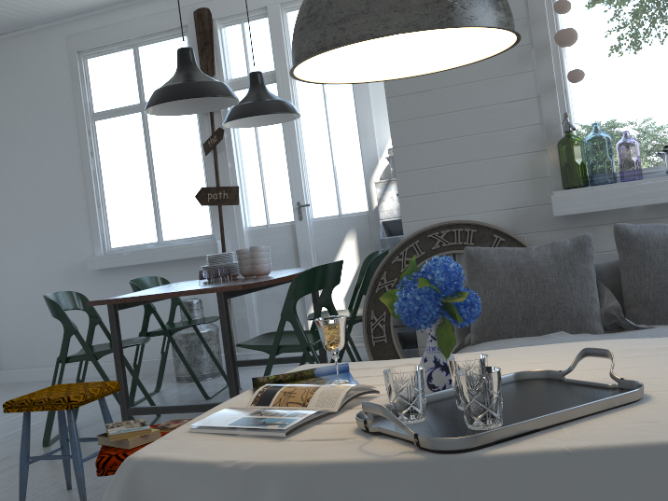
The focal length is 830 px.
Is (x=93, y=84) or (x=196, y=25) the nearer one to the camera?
(x=196, y=25)

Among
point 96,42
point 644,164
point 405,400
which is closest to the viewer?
point 405,400

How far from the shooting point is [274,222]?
7.76 m

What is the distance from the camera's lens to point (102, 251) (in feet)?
27.3

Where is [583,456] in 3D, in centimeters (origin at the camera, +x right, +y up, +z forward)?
(46, -38, 155)

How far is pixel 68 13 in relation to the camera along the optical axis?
8.14m

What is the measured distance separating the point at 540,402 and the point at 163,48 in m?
6.90

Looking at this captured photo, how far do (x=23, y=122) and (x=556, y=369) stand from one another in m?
7.54

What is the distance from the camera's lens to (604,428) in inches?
65.1

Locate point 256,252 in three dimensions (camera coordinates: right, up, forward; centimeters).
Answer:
(-52, -1, 553)

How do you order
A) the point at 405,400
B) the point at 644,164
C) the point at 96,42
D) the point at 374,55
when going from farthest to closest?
the point at 96,42 > the point at 644,164 > the point at 374,55 > the point at 405,400

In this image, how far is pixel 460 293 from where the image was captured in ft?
6.88

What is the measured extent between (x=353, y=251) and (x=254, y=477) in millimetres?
5824

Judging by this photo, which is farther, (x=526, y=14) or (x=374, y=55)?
(x=526, y=14)

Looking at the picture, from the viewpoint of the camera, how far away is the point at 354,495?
166cm

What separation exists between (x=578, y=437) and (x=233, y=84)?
663cm

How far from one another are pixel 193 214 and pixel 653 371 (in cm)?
634

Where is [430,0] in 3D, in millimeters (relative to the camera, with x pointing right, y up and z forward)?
(219, 569, 1880)

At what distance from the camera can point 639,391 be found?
182 centimetres

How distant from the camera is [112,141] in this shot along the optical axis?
326 inches

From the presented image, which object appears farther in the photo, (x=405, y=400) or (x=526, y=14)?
(x=526, y=14)

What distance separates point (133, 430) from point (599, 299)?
2.39 m

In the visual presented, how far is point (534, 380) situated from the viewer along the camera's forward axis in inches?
84.7
